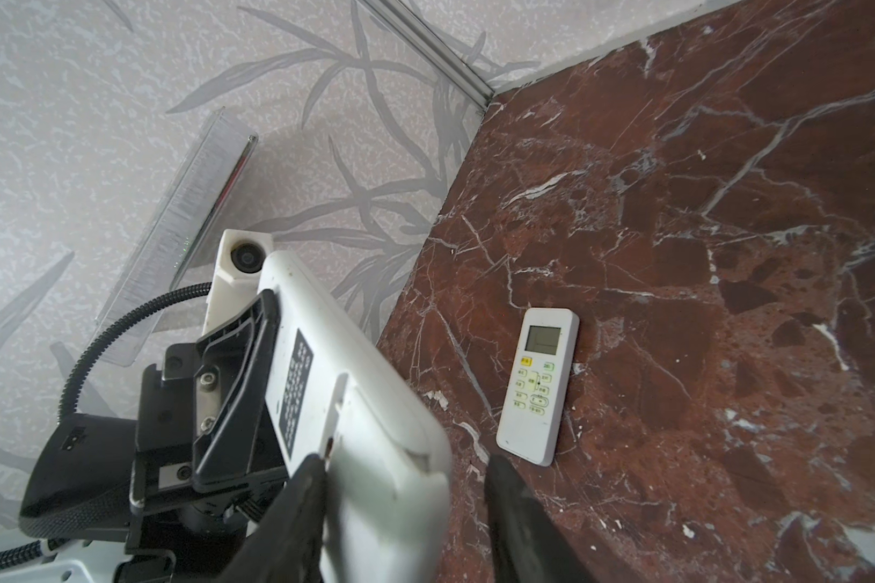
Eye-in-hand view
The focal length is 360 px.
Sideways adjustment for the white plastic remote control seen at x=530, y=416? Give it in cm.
Right: 12.0 centimeters
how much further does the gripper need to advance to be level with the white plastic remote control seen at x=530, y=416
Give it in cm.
Approx. 17.2 centimeters
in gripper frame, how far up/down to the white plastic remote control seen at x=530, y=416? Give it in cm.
Down: 17.5 centimeters
